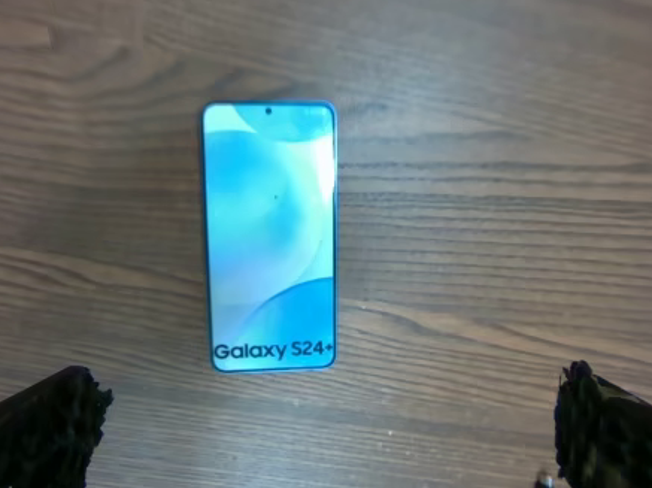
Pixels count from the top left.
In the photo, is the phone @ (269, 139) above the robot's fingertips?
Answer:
Yes
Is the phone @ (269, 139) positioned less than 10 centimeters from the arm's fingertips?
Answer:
No
